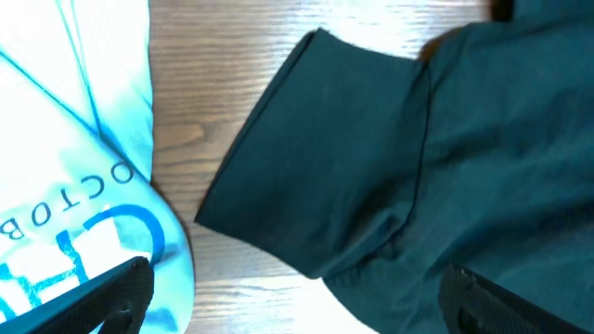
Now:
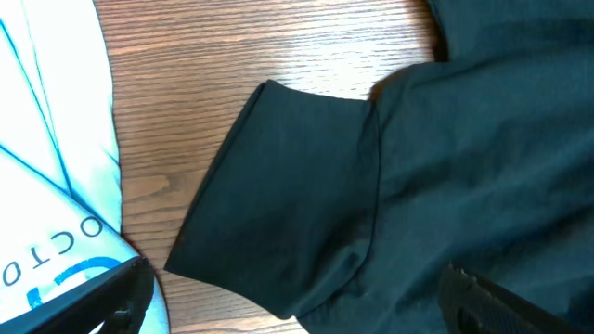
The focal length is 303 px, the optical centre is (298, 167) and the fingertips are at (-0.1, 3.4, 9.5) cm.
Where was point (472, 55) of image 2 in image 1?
[537, 15]
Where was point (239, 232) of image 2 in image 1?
[273, 189]
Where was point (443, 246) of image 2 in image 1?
[479, 215]
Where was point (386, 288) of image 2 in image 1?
[422, 252]
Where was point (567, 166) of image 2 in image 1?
out of view
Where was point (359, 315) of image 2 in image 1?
[391, 279]
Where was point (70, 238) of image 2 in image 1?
[100, 183]
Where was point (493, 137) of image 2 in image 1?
[548, 106]
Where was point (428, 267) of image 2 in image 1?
[462, 236]
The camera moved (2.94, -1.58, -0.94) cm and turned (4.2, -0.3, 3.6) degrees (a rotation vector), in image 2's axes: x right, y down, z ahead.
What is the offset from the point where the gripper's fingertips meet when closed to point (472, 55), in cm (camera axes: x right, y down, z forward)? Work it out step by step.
Same point in image 1: (537, 15)
Lens distortion: small
With the camera's turn undone = (537, 15) rotated by (-4.2, 0.3, -3.6) degrees = (522, 27)
Shift in x = 522 - 472 = 50 px
Pixels from centre = 522 - 298 = 224 px
Depth = (focal length * move right - pixels from centre * move ahead) / shift = (303 * 2.94 - 224 * (-0.94)) / 50 = (890.82 - (-210.56)) / 50 = 1101.38 / 50 = 22.0 cm
Right of the camera ~ 12.8 cm
Down from the camera ~ -8.3 cm
Offset = (right, down, depth) - fingertips = (12.8, -8.3, 22.0) - (-0.1, 3.4, 9.5) = (12.9, -11.7, 12.5) cm
Is that point where the fingertips would close? no
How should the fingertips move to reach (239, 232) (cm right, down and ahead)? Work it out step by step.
Same point in image 1: (273, 189)
Lens distortion: small
With the camera's turn undone = (273, 189) rotated by (-4.2, 0.3, -3.6) degrees = (277, 213)
Shift in x = 277 - 239 = 38 px
Pixels from centre = 277 - 298 = -21 px
Depth = (focal length * move right - pixels from centre * move ahead) / shift = (303 * 2.94 - (-21) * (-0.94)) / 38 = (890.82 - 19.74) / 38 = 871.08 / 38 = 22.9 cm
Right of the camera = (x - centre x) * depth / focal length = (239 - 298) * 22.9 / 303 = -4.5 cm
Down from the camera = (y - centre y) * depth / focal length = (232 - 167) * 22.9 / 303 = 4.9 cm
Offset = (right, down, depth) - fingertips = (-4.5, 4.9, 22.9) - (-0.1, 3.4, 9.5) = (-4.4, 1.5, 13.4) cm
Is that point where the fingertips would close? no
